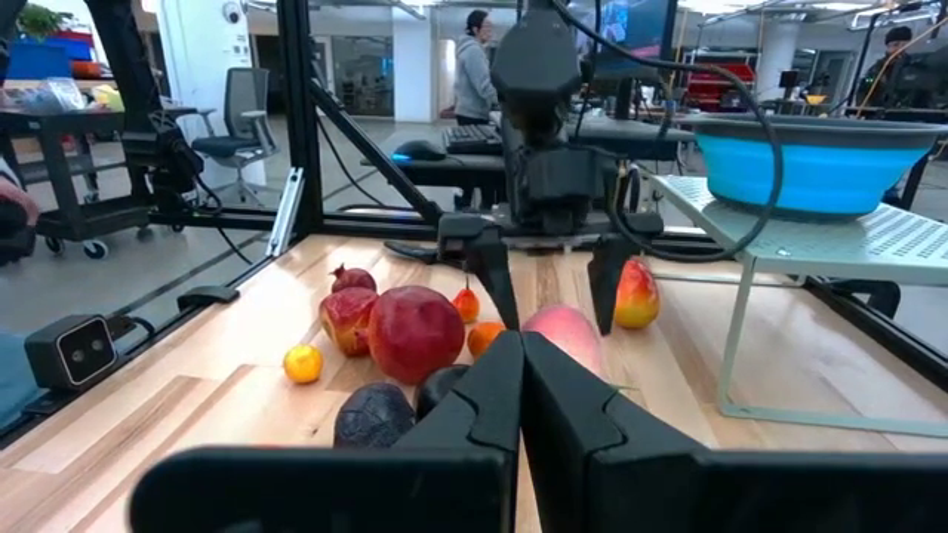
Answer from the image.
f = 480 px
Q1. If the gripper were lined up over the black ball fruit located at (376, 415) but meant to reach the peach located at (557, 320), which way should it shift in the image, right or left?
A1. right

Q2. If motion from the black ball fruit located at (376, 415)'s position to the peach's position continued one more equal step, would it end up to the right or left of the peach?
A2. right

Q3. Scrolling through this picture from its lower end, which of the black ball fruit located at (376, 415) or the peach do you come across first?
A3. the black ball fruit

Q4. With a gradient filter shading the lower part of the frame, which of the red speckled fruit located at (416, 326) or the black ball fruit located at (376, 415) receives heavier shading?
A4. the black ball fruit

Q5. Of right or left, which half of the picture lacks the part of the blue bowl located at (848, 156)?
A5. left

